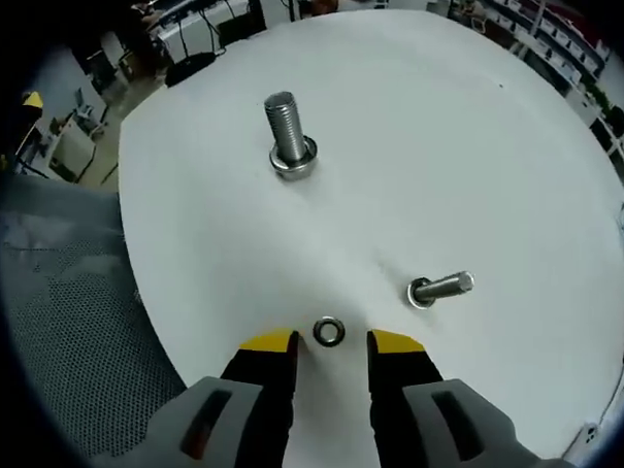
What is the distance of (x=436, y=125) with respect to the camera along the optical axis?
181 mm

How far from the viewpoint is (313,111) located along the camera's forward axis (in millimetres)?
198

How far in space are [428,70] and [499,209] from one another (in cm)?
24.4

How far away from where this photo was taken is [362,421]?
10.1 centimetres

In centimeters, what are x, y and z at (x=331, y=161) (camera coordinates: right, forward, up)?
(1.6, 17.2, 6.0)

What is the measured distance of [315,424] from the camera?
0.10 meters

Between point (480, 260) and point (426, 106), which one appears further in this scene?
point (426, 106)

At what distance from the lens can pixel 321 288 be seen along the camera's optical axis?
0.451 ft

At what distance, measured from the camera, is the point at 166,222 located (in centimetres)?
17.1

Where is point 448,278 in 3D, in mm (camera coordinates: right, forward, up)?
(61, 83, -20)

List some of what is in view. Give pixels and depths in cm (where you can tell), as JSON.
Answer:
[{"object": "grey mesh chair", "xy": [70, 320]}, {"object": "large threaded stud", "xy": [287, 134], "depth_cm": 13.2}, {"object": "washer", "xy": [329, 331], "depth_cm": 12.7}]

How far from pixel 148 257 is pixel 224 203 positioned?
3.67 inches

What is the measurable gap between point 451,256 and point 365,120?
0.15m

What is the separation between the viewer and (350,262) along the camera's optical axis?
0.14 m

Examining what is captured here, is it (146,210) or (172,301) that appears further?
(146,210)

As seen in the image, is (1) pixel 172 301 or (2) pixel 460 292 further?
(1) pixel 172 301

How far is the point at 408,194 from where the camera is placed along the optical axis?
0.508 ft

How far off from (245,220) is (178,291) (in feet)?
0.26
